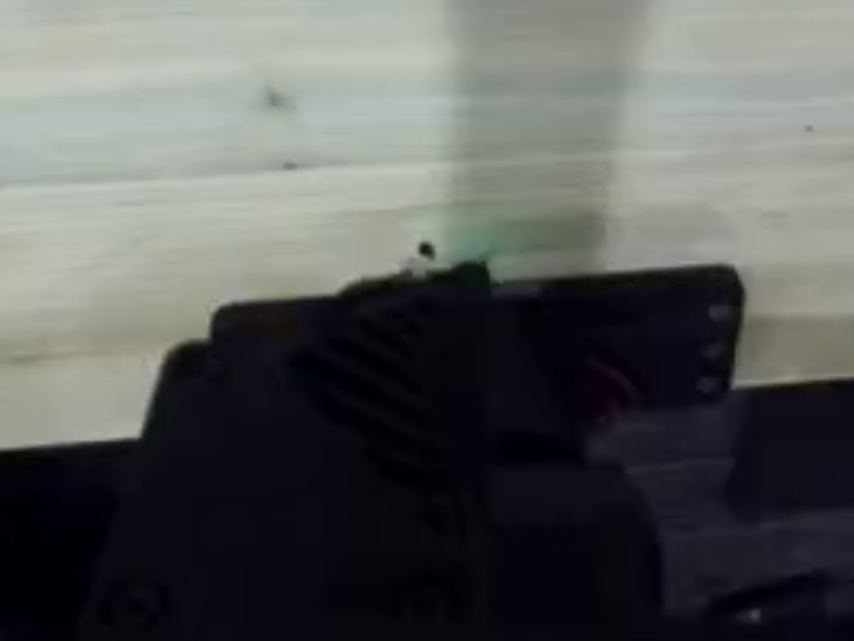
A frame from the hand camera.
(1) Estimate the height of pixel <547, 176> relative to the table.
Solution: Its height is 0.000 m.
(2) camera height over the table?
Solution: It's 0.323 m up.
